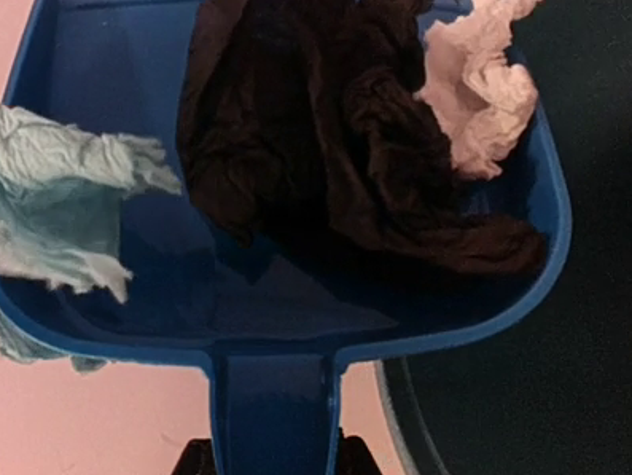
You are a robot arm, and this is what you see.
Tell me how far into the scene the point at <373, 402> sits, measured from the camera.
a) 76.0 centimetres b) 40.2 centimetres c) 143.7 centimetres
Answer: b
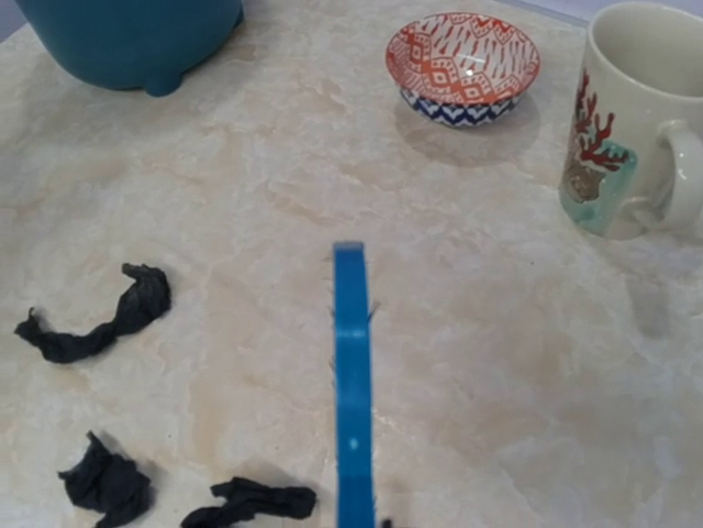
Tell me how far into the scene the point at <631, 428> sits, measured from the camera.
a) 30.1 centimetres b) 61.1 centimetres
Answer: a
